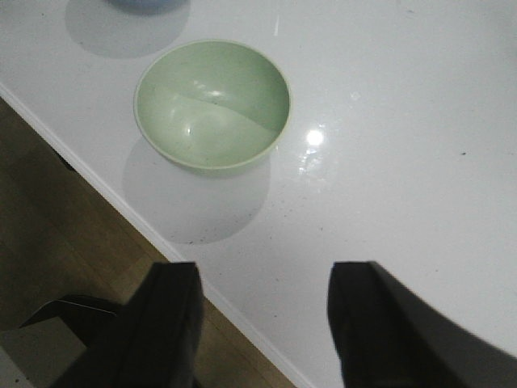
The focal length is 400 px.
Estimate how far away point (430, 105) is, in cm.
42.1
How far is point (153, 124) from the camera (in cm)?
35.1
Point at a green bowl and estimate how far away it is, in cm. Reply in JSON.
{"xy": [212, 97], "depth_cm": 40.5}
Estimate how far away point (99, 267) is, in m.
1.071
